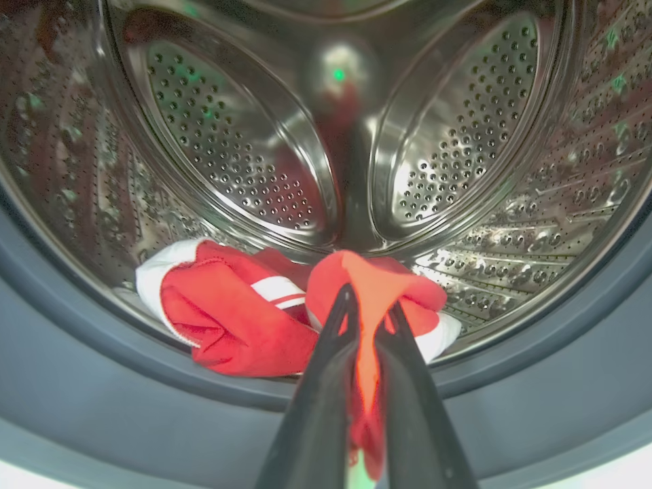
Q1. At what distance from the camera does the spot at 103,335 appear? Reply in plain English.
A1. In camera coordinates, the spot at 103,335 has a depth of 7.4 inches.

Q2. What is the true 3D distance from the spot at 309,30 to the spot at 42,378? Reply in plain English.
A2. The estimated distance from the spot at 42,378 to the spot at 309,30 is 13.4 inches.

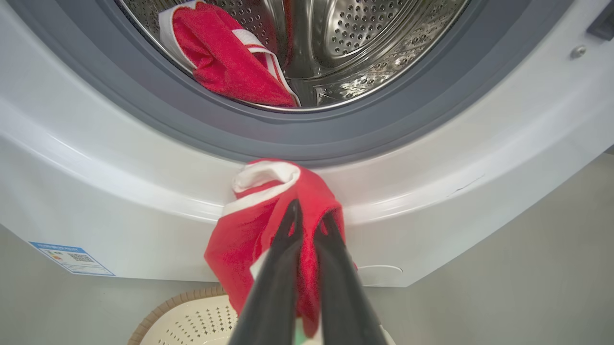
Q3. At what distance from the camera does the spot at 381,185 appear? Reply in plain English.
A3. In camera coordinates, the spot at 381,185 has a depth of 9.7 inches.

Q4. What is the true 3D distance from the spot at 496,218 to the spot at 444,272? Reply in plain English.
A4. The estimated distance from the spot at 444,272 to the spot at 496,218 is 12.0 inches.

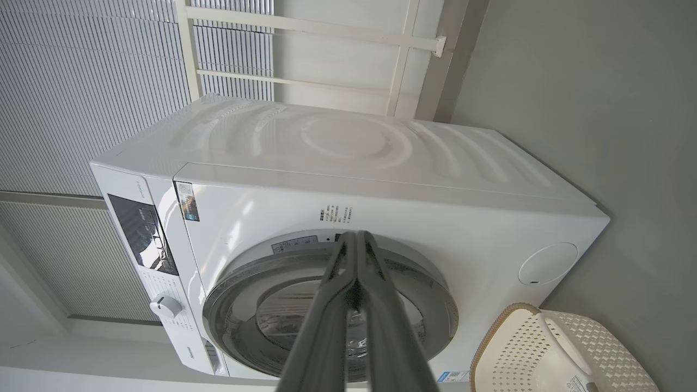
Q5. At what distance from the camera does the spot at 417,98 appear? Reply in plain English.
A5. In camera coordinates, the spot at 417,98 has a depth of 47.3 inches.

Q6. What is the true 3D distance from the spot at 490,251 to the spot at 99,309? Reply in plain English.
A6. The estimated distance from the spot at 99,309 to the spot at 490,251 is 96.0 inches.

